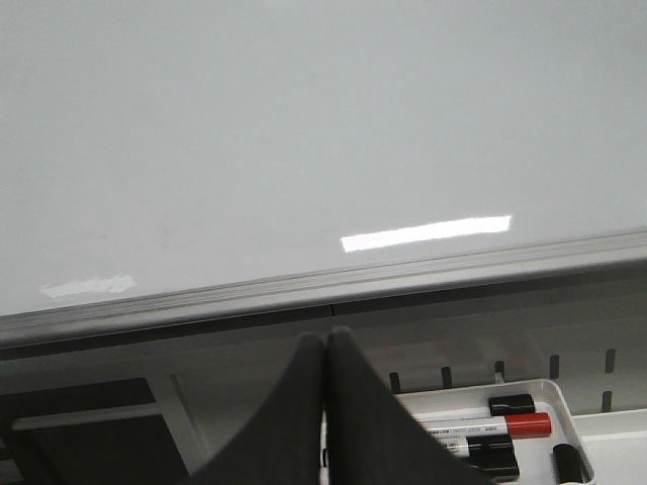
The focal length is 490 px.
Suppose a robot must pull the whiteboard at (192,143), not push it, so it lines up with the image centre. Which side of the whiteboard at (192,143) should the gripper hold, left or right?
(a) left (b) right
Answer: (b) right
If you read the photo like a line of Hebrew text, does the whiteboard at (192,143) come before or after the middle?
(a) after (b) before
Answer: (a) after
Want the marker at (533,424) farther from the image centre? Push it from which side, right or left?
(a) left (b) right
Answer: (a) left
